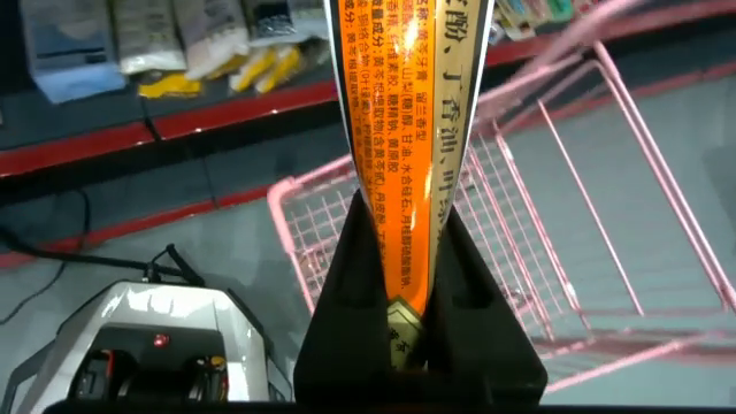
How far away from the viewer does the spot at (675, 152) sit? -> Looks like 134.2 cm.
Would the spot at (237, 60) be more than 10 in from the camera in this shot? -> Yep.
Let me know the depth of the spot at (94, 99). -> About 65.3 cm from the camera.
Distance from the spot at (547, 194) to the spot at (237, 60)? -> About 106.9 cm apart.
